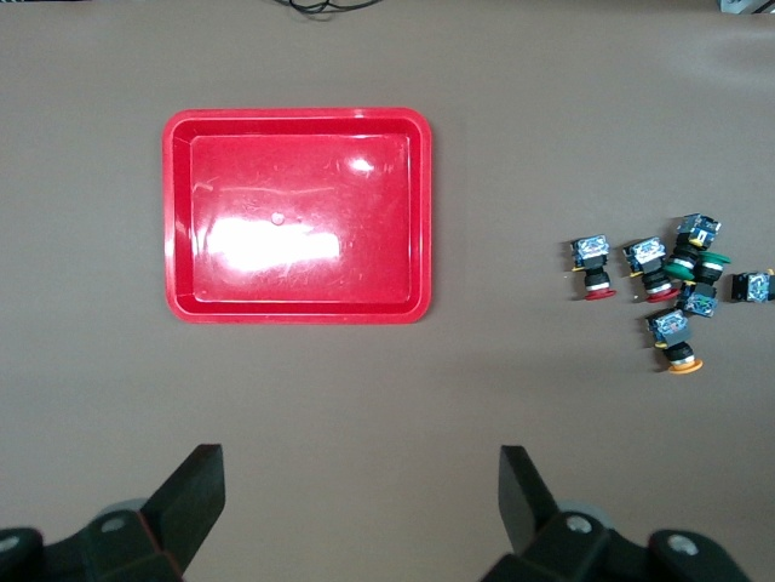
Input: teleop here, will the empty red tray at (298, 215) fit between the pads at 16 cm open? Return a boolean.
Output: False
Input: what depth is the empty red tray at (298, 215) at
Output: ~60.6 cm.
